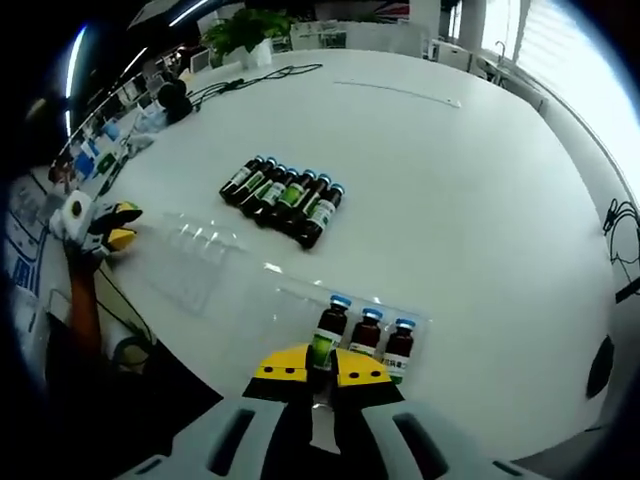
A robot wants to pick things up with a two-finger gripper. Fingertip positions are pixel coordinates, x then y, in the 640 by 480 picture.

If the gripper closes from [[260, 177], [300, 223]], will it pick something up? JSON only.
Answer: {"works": false, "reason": "too_narrow"}

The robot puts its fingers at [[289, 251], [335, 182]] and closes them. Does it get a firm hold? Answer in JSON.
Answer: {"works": false, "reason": "slips"}

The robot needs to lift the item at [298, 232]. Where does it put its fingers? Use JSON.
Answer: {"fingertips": [[250, 229], [302, 170]]}

